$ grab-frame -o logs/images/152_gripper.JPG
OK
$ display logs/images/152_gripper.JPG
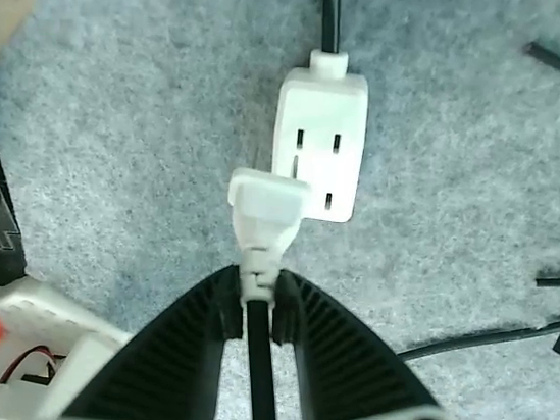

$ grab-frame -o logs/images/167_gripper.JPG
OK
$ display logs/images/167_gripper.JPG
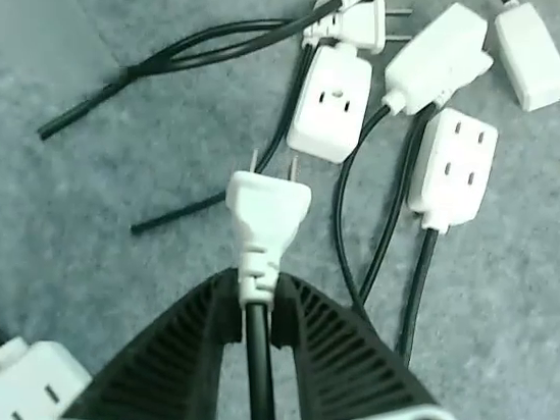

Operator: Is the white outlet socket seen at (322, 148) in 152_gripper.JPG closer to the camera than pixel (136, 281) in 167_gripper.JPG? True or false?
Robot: True
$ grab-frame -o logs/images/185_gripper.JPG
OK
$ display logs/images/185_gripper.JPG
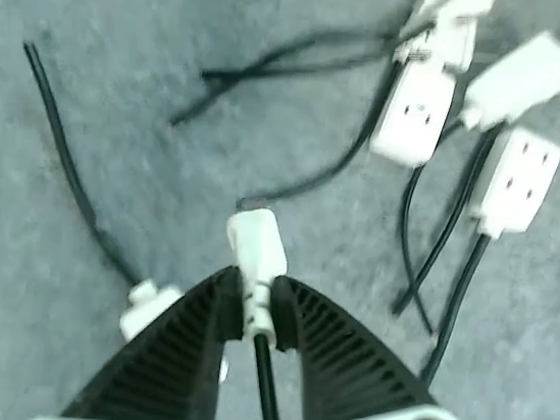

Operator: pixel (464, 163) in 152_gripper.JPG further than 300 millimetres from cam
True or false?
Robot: False
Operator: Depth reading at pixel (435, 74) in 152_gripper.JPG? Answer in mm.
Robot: 146 millimetres
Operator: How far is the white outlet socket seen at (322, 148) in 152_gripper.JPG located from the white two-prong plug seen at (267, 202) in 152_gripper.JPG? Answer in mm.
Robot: 26 millimetres
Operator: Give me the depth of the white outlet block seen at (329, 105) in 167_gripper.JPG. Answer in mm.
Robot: 201 millimetres
